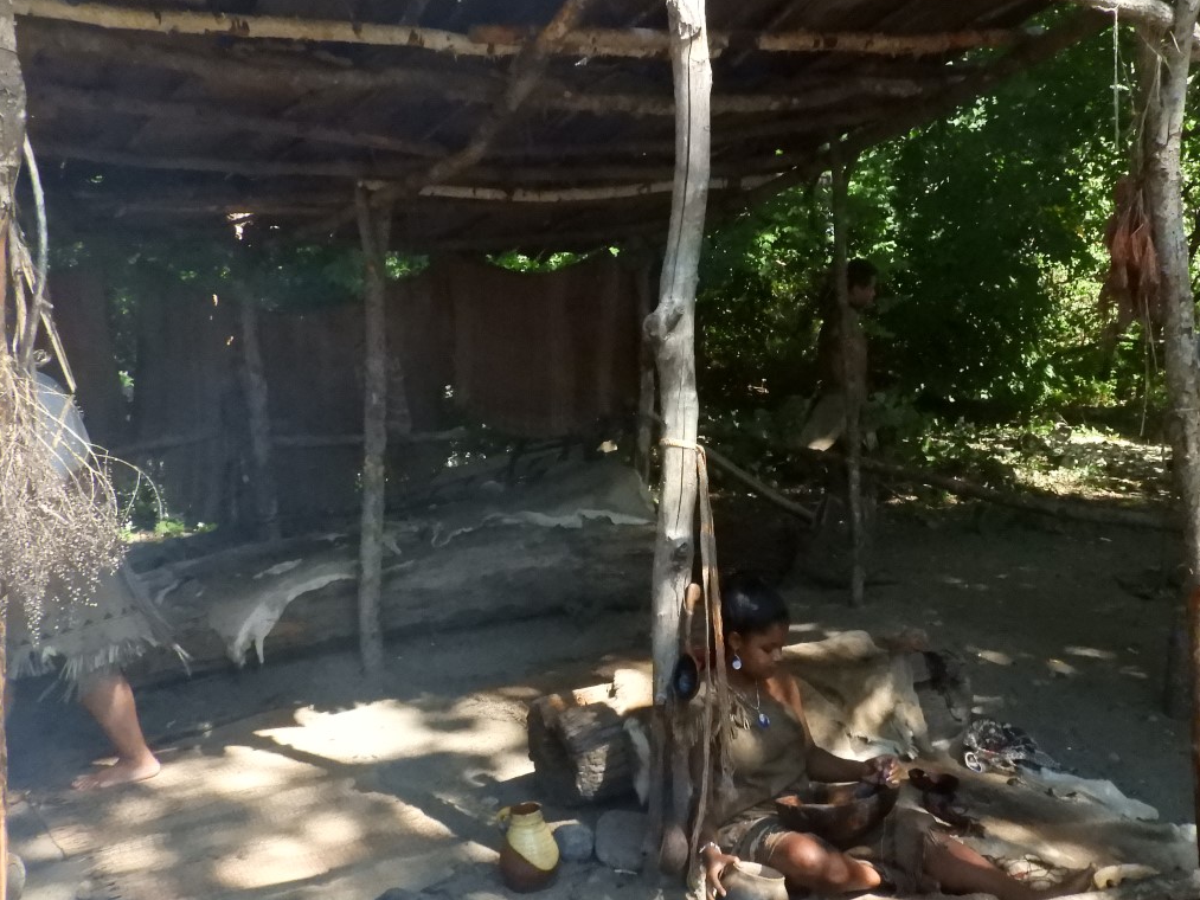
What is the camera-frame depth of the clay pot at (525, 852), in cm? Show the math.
Edges: (529, 801), (529, 892)
Real size across the line of sight ≈ 24.3 cm
Apparent size = 892 − 801 = 91 px
Focal length ≈ 1180 px
Depth = focal length × real size ÷ apparent size = 1180 × 24.3 ÷ 91 = 315.1 cm
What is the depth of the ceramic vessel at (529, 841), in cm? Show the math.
Edges: (529, 801), (529, 892)
Real size across the line of sight ≈ 24.2 cm
Apparent size = 892 − 801 = 91 px
Depth = focal length × real size ÷ apparent size = 1180 × 24.2 ÷ 91 = 313.8 cm
